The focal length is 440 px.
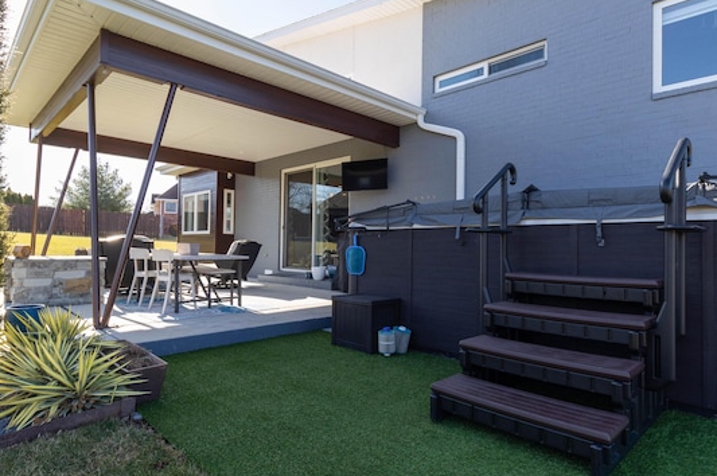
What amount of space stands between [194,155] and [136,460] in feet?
25.9

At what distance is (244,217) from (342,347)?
22.3ft

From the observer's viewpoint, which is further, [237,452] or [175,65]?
[175,65]

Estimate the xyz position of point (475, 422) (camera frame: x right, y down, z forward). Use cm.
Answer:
(70, 111, 264)

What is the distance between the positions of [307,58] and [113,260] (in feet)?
18.6

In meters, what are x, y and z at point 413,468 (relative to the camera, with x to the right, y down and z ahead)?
(0.27, 1.12, 2.11)

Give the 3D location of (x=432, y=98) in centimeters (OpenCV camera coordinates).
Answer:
(117, -221, 712)

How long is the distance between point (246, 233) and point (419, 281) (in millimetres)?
6871

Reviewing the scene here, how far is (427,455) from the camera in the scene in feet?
7.40

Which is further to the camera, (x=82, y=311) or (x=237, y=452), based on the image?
(x=82, y=311)

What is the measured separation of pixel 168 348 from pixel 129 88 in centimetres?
344

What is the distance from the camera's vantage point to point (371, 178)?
7.49 metres

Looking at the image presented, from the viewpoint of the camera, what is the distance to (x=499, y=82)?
20.8 feet

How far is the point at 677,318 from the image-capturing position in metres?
2.69

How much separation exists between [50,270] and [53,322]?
3440 mm

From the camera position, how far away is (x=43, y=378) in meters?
2.50

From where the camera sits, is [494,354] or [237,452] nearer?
[237,452]

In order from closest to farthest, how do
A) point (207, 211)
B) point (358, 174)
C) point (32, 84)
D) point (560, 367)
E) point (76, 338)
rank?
point (560, 367) < point (76, 338) < point (32, 84) < point (358, 174) < point (207, 211)

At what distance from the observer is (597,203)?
3.36m

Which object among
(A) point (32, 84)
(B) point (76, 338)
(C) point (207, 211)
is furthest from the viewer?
(C) point (207, 211)

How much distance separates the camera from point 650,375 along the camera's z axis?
259 cm

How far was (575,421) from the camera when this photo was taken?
2190 mm

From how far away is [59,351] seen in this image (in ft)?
8.76
